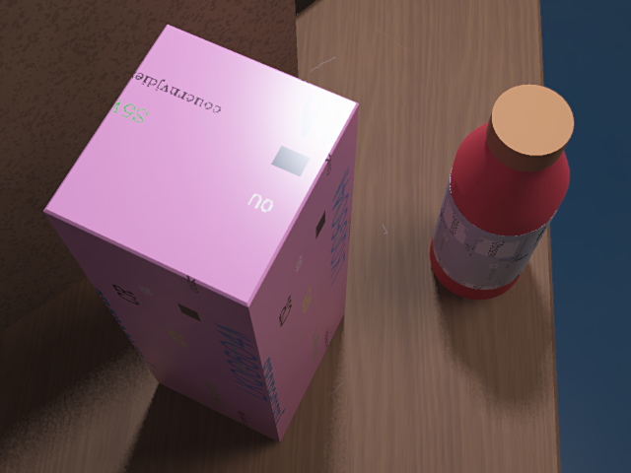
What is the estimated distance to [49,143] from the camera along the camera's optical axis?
352mm

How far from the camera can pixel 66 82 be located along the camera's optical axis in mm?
330

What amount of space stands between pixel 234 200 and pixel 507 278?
208 millimetres

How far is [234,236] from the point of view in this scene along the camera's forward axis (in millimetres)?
252

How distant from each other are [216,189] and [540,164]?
13.8cm

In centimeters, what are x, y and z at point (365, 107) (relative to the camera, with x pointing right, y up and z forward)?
(2.7, 6.9, 49.6)

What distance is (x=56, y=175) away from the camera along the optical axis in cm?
37.2

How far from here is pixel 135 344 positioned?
37.5cm

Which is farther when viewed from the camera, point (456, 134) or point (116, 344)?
point (456, 134)

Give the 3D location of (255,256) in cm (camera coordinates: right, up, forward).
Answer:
(-1.6, -0.5, 25.0)

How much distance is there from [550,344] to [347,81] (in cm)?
17.7

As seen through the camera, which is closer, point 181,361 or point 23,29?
point 23,29

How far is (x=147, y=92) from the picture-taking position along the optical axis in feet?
0.889

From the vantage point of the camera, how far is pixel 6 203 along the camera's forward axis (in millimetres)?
365

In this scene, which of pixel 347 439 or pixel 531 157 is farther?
pixel 347 439

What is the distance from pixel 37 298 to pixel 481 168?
8.81 inches

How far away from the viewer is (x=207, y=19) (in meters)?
0.353
